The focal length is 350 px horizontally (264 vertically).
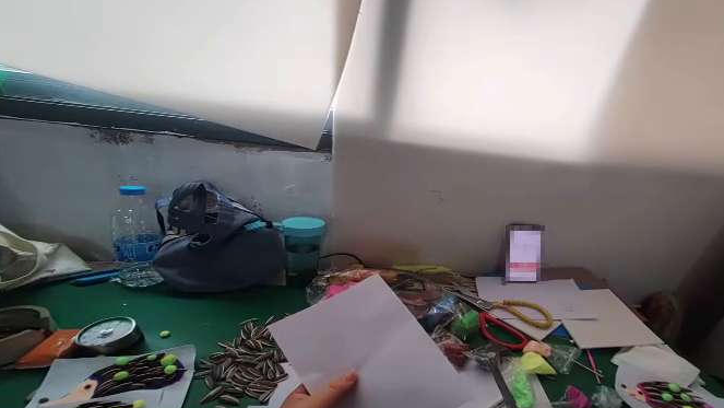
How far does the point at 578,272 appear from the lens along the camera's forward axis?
709 millimetres

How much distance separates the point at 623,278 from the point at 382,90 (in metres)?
0.792

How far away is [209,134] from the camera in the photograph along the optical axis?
2.195 feet

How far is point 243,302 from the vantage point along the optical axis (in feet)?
2.203

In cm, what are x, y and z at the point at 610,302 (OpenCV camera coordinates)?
(49.5, 26.3, 59.5)

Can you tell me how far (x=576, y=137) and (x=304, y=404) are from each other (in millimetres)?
690

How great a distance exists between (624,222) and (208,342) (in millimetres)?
844

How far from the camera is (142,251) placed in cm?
68.7

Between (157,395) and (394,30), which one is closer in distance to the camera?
(157,395)

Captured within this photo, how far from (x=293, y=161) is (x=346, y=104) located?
0.167 meters

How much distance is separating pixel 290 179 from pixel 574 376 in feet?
2.136

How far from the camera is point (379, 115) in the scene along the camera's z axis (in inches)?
24.28

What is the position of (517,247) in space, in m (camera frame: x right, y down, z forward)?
(0.340, 0.127, 0.707)

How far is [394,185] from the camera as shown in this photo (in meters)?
0.681

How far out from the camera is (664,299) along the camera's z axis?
0.772 meters

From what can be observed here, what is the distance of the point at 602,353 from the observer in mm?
496

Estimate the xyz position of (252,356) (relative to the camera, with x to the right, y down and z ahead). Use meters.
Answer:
(-0.148, 0.283, 0.510)

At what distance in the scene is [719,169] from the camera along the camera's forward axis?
1.985 feet

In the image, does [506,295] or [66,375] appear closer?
[66,375]

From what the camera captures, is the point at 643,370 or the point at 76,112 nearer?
the point at 643,370

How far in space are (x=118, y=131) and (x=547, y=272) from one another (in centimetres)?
89.2
